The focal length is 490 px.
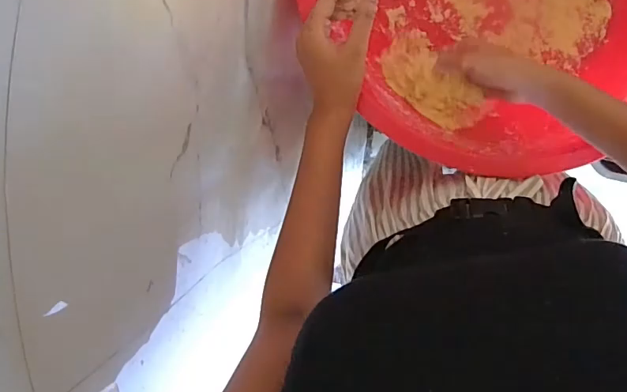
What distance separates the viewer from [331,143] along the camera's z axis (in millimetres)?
444

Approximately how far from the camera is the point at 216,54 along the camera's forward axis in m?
0.380

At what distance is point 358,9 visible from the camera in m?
0.401

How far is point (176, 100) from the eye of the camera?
329 mm

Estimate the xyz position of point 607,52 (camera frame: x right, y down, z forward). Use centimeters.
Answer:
(36.2, -17.3, 50.3)

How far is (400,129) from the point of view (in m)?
0.468

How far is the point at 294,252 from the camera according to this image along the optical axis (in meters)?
0.440

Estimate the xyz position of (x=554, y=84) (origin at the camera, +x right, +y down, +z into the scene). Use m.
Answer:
(0.218, -0.099, 0.395)

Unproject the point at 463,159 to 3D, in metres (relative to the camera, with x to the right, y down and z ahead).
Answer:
(0.145, -0.034, 0.457)

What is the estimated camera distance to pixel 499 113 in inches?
21.32

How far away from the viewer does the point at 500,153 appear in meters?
0.457

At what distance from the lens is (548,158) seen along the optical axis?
1.450 feet
